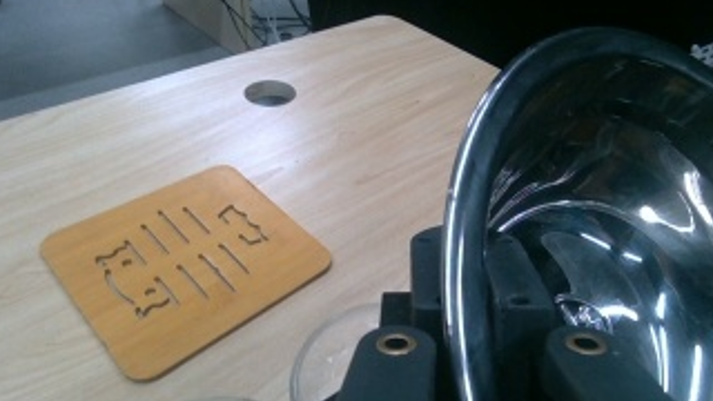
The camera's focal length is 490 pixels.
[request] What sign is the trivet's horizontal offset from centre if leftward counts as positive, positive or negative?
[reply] Positive
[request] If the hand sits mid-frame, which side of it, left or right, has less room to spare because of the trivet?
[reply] Left
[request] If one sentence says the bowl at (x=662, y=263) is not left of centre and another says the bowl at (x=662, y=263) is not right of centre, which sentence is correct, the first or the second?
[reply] The first
